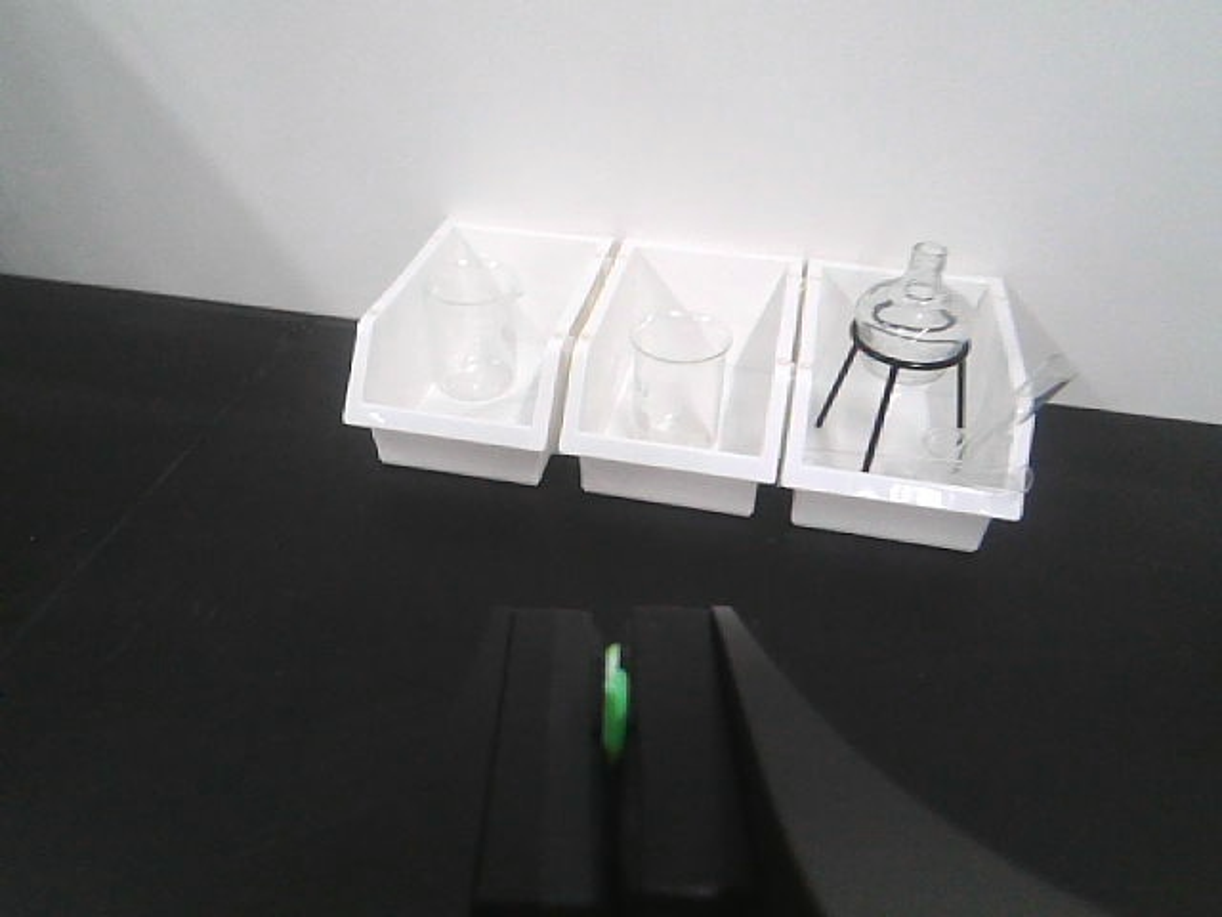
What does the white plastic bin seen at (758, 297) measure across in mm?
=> ~151 mm.
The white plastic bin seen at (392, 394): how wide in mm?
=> ~160 mm.
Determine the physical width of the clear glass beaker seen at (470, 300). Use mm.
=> ~77 mm.
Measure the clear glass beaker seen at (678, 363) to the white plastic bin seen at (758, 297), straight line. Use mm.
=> ~176 mm.
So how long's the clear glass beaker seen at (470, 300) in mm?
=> ~132 mm.
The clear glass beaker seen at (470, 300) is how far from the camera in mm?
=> ~815 mm.
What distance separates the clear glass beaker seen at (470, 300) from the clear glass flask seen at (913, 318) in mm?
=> ~372 mm.
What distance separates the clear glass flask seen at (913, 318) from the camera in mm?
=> ~639 mm.
